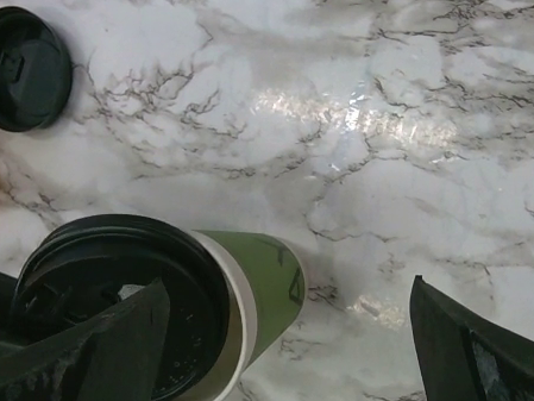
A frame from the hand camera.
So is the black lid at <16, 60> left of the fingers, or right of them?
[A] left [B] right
A
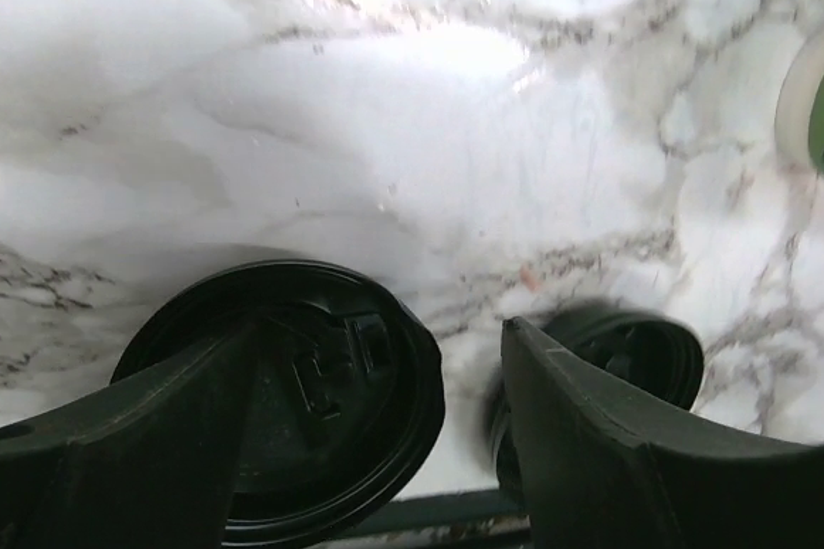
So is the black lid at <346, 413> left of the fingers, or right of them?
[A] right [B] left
B
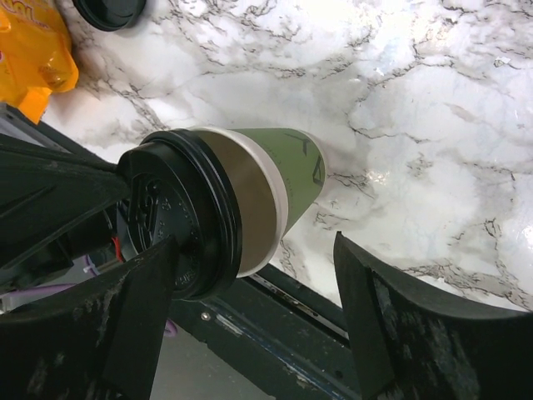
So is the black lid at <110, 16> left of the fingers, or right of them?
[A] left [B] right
A
